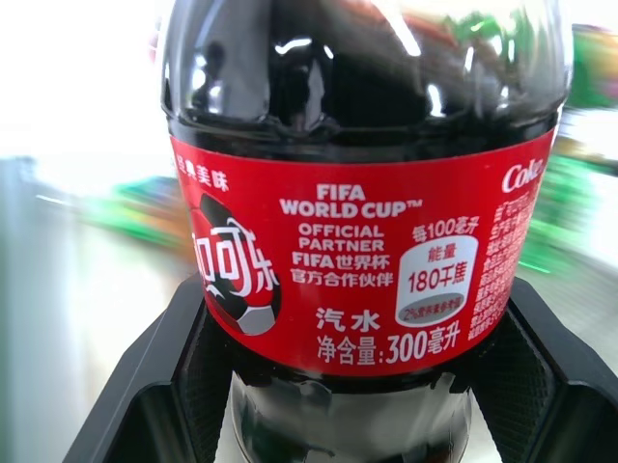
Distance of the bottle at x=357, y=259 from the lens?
It's about 5.2 cm away.
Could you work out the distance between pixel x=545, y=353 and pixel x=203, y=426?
About 6.0 cm, straight-line.
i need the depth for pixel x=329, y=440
Its depth is about 7.0 cm.
